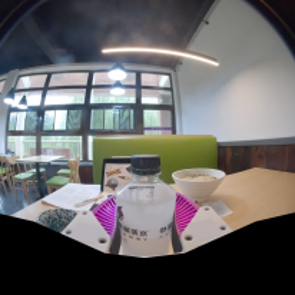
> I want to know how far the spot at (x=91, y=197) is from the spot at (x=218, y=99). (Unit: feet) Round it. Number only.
7
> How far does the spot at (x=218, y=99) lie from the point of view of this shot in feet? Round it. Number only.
5
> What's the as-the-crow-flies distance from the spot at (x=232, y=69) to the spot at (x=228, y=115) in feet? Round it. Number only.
2
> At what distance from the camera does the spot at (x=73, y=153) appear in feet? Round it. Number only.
10
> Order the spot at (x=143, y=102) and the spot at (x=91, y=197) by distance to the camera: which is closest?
spot at (x=91, y=197)
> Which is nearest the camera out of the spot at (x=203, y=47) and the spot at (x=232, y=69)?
spot at (x=232, y=69)
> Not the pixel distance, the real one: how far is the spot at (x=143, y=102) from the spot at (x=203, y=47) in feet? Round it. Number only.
7
